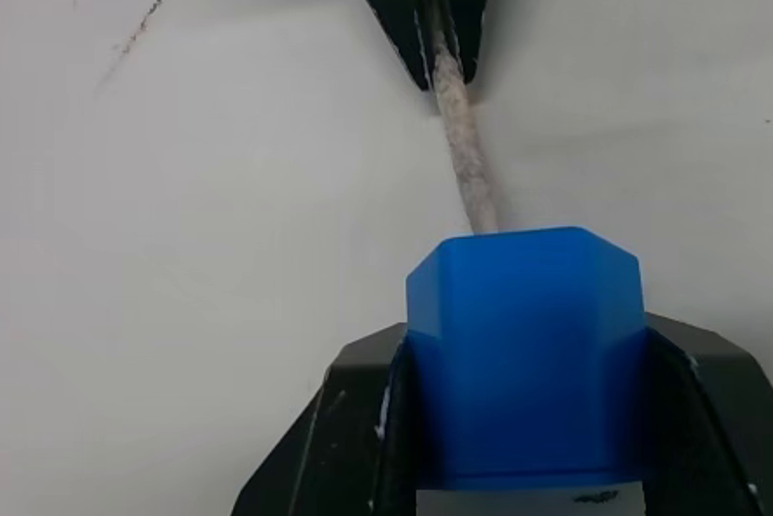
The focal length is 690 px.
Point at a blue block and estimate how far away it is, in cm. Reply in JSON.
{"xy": [528, 319], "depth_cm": 7.7}
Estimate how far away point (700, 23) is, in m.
0.12
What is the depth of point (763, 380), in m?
0.07
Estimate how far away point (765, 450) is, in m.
0.06
